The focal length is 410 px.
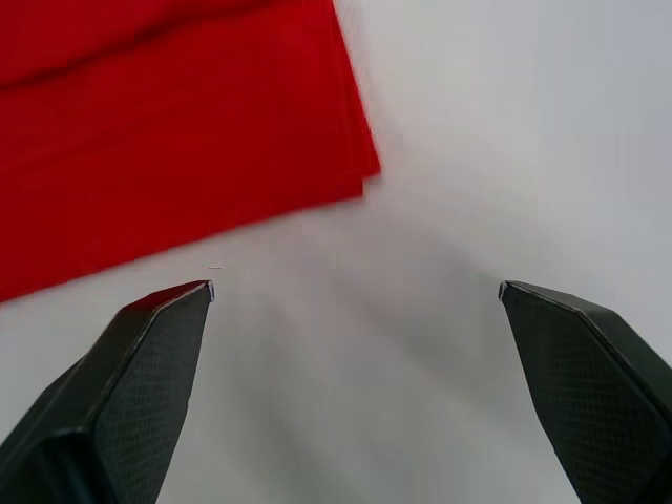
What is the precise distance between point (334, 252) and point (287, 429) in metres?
0.061

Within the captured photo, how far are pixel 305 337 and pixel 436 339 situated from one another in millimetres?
43

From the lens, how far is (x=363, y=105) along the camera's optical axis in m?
0.127

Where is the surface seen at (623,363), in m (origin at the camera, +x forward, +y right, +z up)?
(0.061, 0.043, -0.017)

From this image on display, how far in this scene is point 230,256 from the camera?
140mm

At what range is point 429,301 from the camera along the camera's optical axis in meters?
0.121

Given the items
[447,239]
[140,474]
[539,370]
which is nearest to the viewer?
[140,474]

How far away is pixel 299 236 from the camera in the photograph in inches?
5.26

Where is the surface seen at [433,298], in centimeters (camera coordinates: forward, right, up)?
(12.1, 2.8, -1.5)

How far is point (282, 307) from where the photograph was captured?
0.137 m

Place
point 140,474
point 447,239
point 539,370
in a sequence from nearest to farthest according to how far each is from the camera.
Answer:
1. point 140,474
2. point 539,370
3. point 447,239

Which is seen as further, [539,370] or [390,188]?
[390,188]

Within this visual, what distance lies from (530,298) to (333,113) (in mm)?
82

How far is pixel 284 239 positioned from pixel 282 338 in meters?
0.033

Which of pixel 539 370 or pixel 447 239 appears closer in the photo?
pixel 539 370

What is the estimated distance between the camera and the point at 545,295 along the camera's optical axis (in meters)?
0.083

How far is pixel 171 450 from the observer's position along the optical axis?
7.8 cm

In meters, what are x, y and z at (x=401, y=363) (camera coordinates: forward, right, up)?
(0.124, 0.020, -0.035)

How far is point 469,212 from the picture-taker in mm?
118

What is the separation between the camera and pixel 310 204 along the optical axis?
13.6 centimetres

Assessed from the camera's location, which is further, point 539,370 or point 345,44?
point 345,44

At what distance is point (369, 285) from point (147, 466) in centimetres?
7.9
